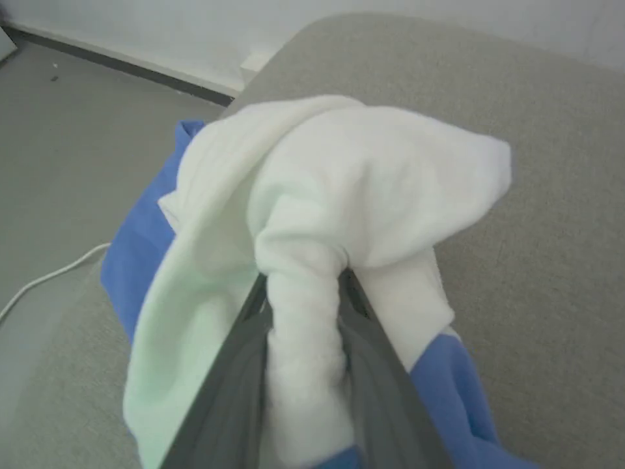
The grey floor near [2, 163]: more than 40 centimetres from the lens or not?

yep

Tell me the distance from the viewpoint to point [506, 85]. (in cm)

About 23.7 centimetres from the camera.

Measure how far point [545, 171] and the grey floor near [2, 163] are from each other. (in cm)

I get 106.7 centimetres.

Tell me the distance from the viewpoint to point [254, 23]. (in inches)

Roughly 24.1 inches.

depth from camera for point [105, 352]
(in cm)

Depth: 18.5 centimetres.

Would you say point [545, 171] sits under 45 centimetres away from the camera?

yep

